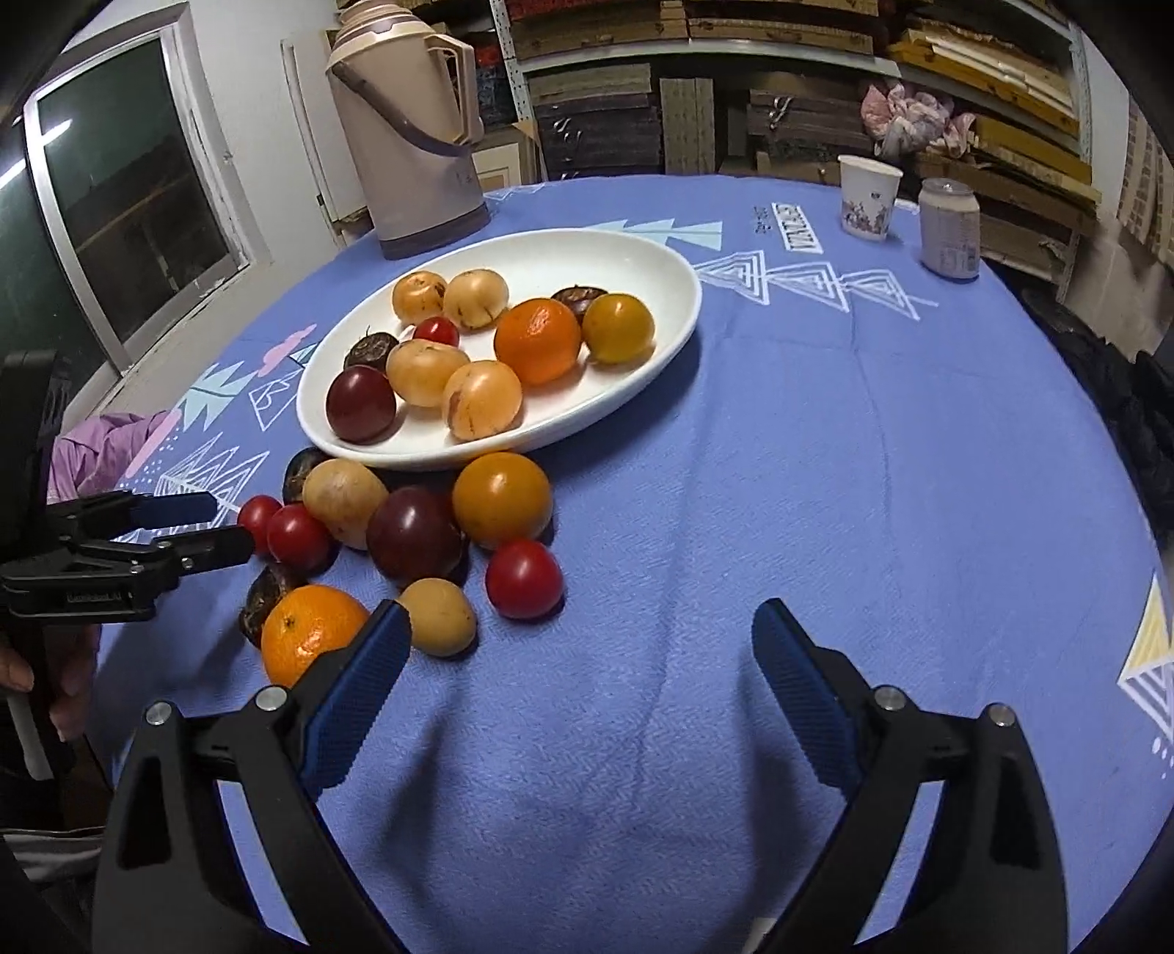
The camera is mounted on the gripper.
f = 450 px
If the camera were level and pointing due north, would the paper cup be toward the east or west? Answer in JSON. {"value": "east"}
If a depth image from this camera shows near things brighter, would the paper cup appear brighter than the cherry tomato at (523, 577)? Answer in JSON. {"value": "no"}
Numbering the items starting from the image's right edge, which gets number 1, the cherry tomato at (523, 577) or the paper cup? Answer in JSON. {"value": "the paper cup"}
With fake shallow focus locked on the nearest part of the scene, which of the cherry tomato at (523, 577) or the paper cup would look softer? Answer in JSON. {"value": "the paper cup"}
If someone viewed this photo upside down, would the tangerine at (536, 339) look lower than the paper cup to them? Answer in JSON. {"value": "no"}
